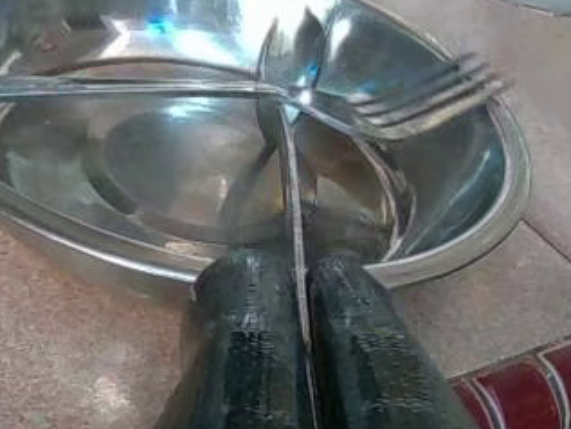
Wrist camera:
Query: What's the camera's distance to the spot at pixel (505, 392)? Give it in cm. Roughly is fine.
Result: 16 centimeters
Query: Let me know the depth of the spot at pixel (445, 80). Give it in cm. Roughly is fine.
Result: 21 centimeters
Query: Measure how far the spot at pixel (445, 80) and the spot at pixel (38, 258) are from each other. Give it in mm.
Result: 126 millimeters
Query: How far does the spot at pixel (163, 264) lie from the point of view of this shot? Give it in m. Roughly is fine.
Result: 0.13 meters
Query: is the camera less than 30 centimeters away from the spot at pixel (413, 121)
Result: Yes
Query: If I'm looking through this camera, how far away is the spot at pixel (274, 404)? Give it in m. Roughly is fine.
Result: 0.06 meters
